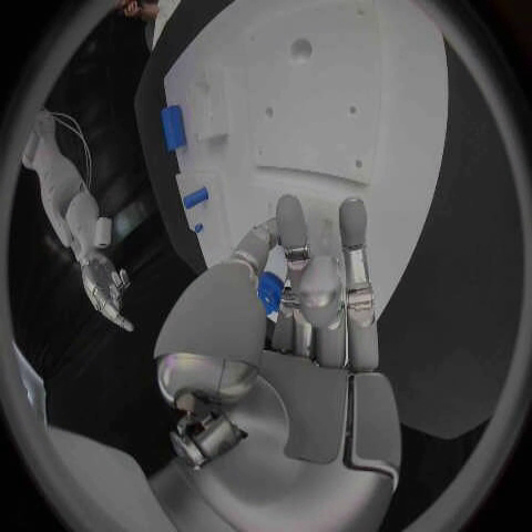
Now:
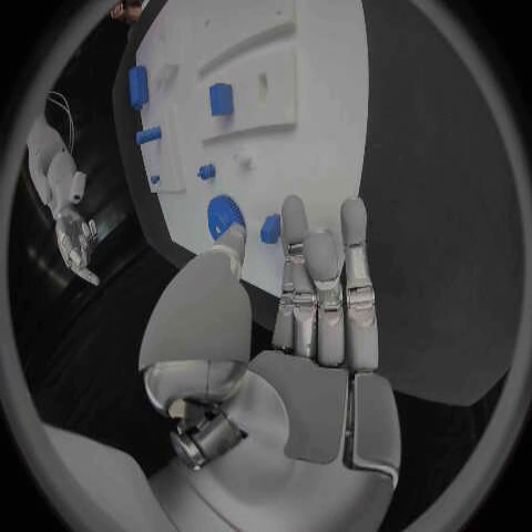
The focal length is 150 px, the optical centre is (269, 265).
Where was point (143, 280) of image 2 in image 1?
[166, 278]
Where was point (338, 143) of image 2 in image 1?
[377, 282]
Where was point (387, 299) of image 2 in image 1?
[389, 365]
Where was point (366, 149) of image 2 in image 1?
[395, 290]
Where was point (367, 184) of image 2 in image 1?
[390, 308]
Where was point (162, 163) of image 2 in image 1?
[207, 216]
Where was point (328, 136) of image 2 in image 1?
[371, 276]
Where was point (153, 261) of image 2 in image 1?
[175, 258]
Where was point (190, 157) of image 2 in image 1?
[240, 226]
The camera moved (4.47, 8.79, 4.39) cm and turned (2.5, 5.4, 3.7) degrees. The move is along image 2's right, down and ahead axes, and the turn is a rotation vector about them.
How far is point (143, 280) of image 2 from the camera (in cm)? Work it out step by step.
Match in image 1: (166, 278)
Lens distortion: too large to triangulate
Estimated depth ~ 86.5 cm
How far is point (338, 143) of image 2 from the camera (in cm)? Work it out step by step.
Match in image 1: (377, 282)
Lens distortion: too large to triangulate
Estimated depth ~ 9.3 cm
